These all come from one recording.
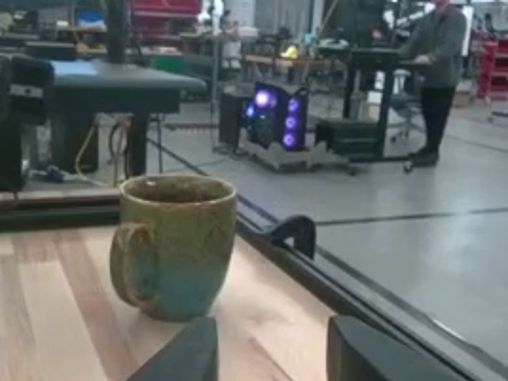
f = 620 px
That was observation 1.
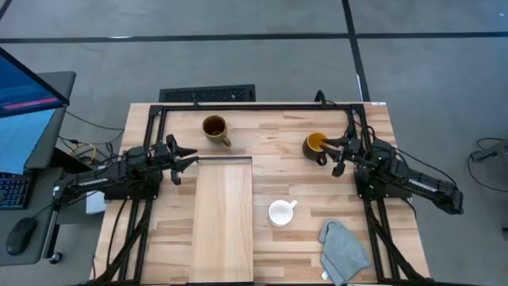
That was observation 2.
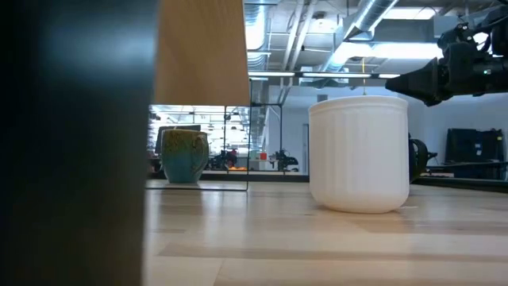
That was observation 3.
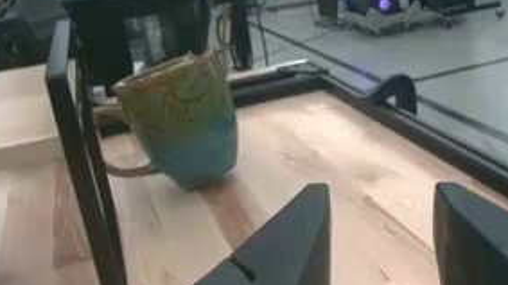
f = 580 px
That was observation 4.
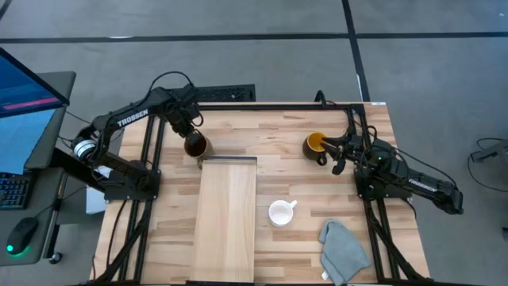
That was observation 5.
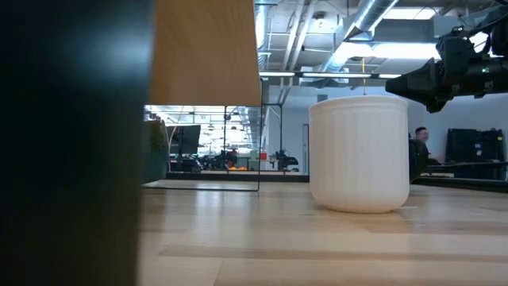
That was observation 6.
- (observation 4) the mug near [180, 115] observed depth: 0.50 m
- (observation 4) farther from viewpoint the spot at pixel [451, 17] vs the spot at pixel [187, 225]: the spot at pixel [451, 17]
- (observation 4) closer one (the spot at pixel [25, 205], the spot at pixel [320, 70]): the spot at pixel [25, 205]
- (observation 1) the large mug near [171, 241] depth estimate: 0.47 m
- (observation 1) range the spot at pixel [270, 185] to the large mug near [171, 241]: 3.40 m
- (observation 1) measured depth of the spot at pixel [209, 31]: 4.72 m
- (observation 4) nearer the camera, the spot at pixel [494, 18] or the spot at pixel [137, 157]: the spot at pixel [137, 157]
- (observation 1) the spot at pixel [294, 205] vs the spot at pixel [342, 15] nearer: the spot at pixel [294, 205]
